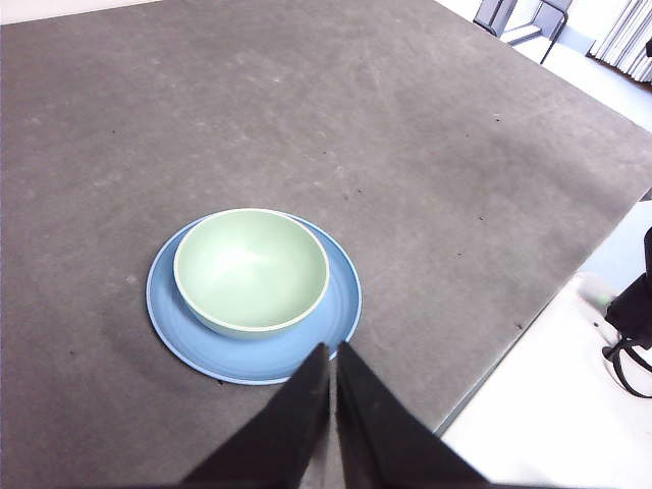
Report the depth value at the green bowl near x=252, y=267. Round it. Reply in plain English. The camera is separated from the green bowl near x=252, y=267 by 0.48 meters.
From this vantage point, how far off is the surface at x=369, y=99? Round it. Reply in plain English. From the viewpoint of this photo, the surface at x=369, y=99 is 0.74 meters away.
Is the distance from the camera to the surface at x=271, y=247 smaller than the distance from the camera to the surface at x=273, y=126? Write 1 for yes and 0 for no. 1
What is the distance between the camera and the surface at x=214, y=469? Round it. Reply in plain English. By my estimate, the surface at x=214, y=469 is 0.07 meters from the camera.
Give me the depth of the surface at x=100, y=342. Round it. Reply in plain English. From the viewpoint of this photo, the surface at x=100, y=342 is 0.40 meters away.
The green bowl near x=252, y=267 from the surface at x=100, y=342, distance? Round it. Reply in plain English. Between the green bowl near x=252, y=267 and the surface at x=100, y=342, the distance is 0.15 meters.
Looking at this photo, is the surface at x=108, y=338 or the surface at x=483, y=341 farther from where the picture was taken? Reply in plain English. Of the surface at x=108, y=338 and the surface at x=483, y=341, the more remote from the camera is the surface at x=483, y=341.
